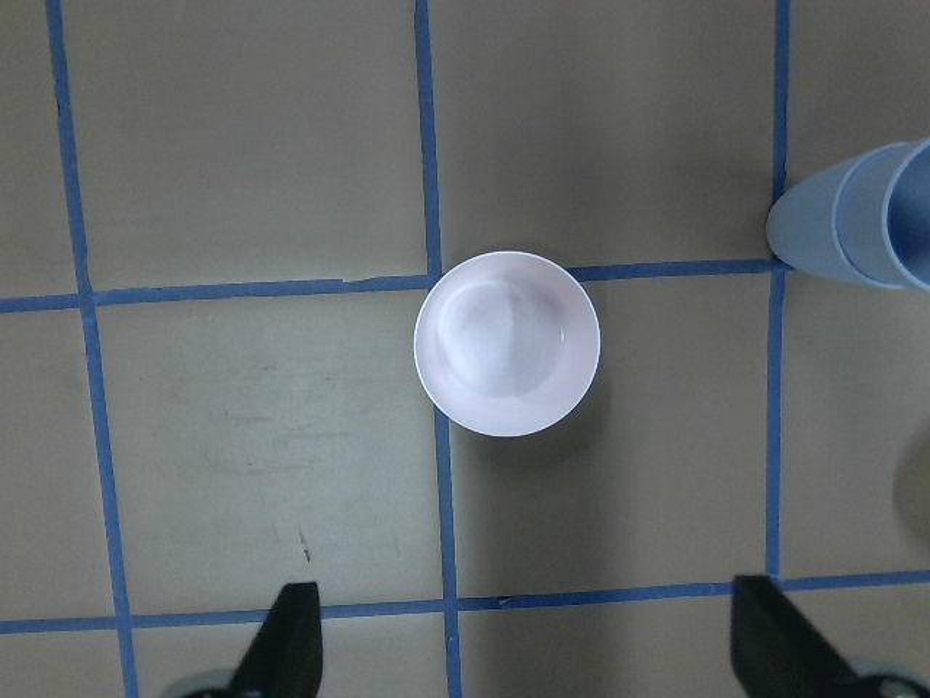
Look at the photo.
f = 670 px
Input: if the hand moves 0.2 m straight ahead, does it still fall short of the pink bowl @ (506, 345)
Yes or no?
Output: yes
Input: Where is the pink bowl vertically relative to where my hand is pointing, in the wrist camera image?
Output: Jog 0.026 m up.
